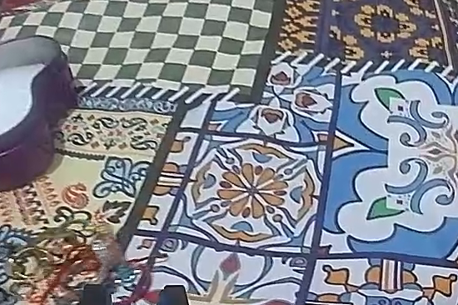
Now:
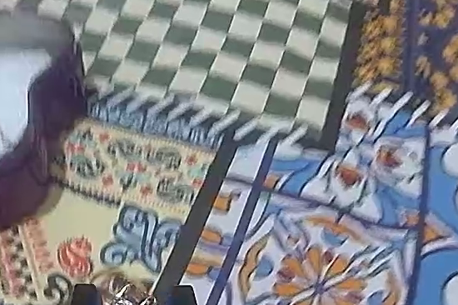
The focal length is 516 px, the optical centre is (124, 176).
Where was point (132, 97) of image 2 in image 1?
[109, 88]
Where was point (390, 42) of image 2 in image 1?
[308, 18]
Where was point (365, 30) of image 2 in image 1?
[288, 13]
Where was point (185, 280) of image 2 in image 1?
[153, 200]
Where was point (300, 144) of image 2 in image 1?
[234, 100]
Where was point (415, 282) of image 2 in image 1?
[327, 177]
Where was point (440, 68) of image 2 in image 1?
[350, 31]
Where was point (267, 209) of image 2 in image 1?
[210, 145]
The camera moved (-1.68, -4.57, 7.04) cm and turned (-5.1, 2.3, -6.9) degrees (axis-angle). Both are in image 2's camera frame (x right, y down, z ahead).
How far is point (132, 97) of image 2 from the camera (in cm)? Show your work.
In image 1: (109, 88)
Lens distortion: small
With the camera's turn undone = (109, 88) rotated by (5.1, -2.3, 6.9) degrees = (101, 37)
Shift in y = 37 - 97 = -60 px
Pixels from centre = 37 - 176 = -139 px
Depth = (focal length * move down - pixels from centre * move ahead) / shift = (516 * (-4.57) - (-139) * 7.04) / (-60) = (-2358.12 - (-978.56)) / (-60) = -1379.56 / (-60) = 23.0 cm
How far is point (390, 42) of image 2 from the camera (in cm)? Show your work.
In image 1: (308, 18)
Lens distortion: too large to triangulate
Depth ≈ 23.0 cm
